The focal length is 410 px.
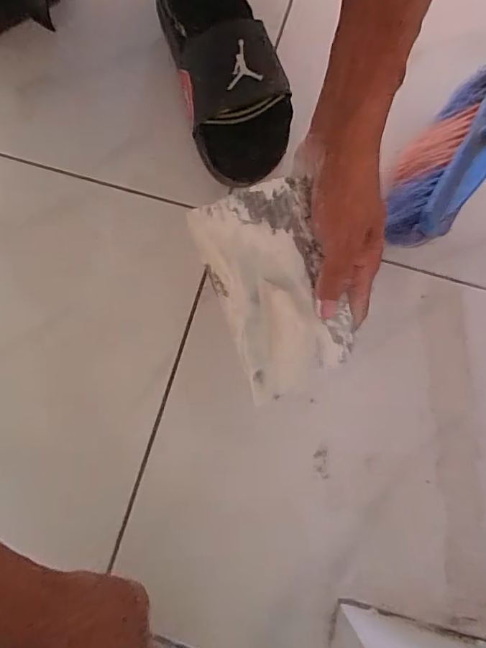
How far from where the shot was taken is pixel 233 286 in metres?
0.27

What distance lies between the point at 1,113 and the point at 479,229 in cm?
55.7

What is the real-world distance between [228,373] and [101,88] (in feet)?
1.24

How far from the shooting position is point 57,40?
1.569 ft

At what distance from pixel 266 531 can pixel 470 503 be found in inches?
8.00

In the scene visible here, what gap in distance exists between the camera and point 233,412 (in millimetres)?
470

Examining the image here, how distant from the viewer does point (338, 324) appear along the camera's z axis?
1.034ft

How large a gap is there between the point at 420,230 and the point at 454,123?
130 mm

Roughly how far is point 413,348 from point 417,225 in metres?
0.14

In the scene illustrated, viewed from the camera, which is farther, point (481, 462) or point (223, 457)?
point (223, 457)

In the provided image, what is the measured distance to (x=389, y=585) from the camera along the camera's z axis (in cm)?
37.5

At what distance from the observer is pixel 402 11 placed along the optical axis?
0.832ft

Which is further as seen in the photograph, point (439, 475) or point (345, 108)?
point (439, 475)

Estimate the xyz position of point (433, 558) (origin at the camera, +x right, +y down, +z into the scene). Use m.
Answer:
(0.178, 0.219, 0.385)

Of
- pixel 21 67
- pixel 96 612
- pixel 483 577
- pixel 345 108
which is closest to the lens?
pixel 96 612

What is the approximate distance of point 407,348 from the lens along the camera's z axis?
43.3 centimetres

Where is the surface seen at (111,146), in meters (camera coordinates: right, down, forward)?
(-0.165, -0.223, 0.518)

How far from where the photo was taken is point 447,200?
1.155 ft

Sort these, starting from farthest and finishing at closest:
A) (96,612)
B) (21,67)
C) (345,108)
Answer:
1. (21,67)
2. (345,108)
3. (96,612)

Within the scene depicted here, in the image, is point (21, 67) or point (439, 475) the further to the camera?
point (21, 67)

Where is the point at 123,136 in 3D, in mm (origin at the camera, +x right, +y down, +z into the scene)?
(-150, -235, 516)

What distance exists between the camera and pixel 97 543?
1.379 ft

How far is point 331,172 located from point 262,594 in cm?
39.6
